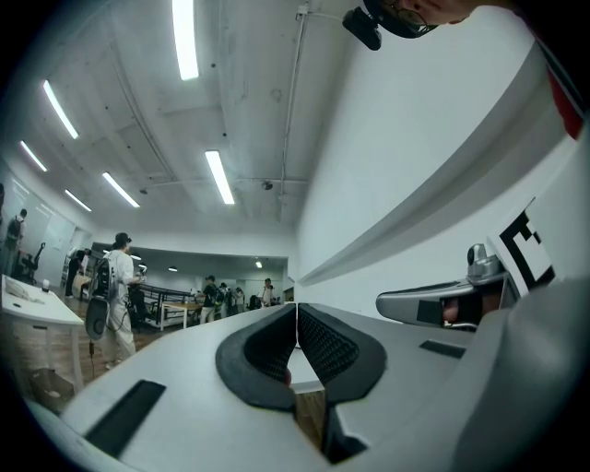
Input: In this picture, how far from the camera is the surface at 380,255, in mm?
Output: roughly 874 mm
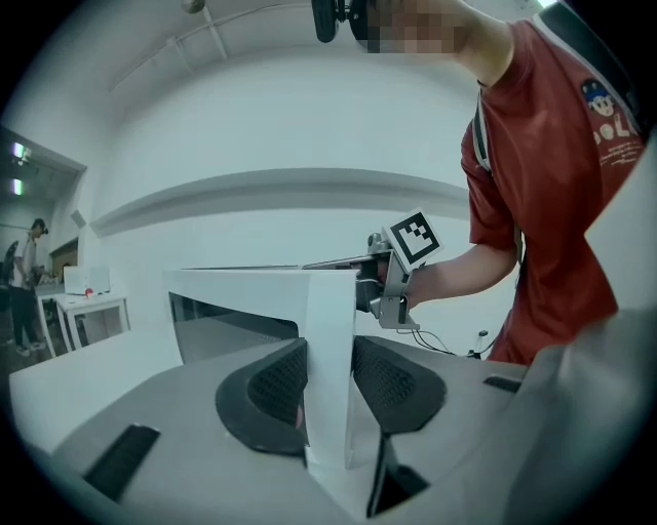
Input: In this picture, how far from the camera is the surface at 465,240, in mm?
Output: roughly 953 mm
